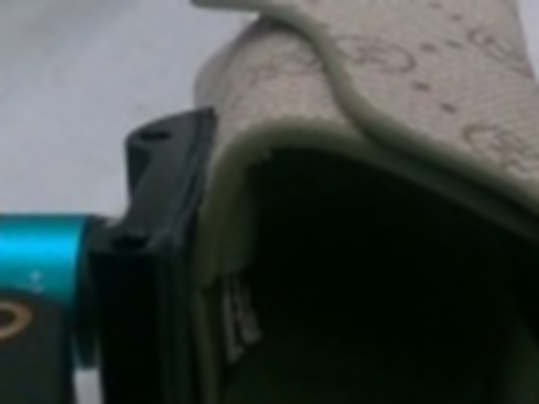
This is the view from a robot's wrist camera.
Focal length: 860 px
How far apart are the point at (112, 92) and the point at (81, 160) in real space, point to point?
1.8 centimetres
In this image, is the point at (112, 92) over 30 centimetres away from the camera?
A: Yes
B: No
B
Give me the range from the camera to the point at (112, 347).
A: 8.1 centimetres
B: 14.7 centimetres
A
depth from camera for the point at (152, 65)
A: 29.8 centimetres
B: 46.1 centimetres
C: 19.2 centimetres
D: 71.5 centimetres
C
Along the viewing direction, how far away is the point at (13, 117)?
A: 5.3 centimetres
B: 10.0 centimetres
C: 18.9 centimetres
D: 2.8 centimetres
C
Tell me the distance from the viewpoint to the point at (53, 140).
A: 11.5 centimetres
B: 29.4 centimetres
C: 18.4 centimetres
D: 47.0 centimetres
C
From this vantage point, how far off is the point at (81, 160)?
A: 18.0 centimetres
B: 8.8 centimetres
A
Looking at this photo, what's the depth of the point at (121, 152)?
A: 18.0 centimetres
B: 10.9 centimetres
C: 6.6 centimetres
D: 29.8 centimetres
A
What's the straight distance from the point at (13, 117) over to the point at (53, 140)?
1.2 centimetres
